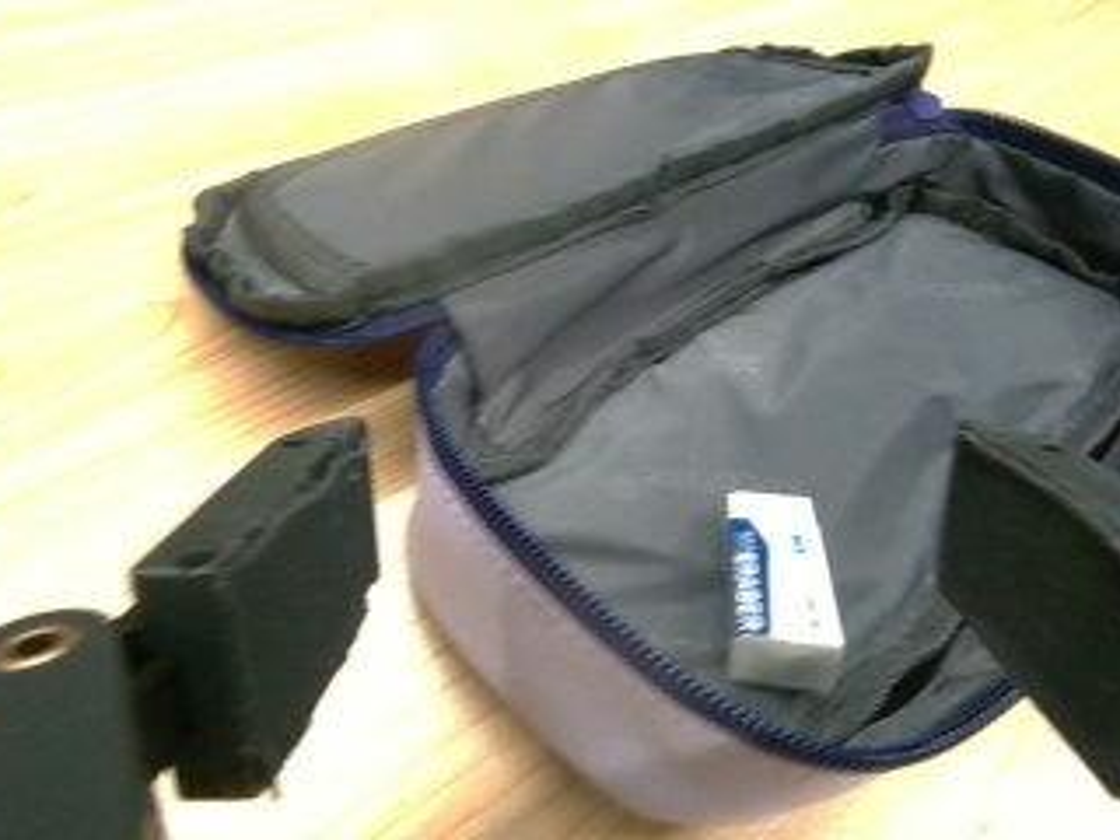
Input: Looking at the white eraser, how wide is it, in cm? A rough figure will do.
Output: 2 centimetres
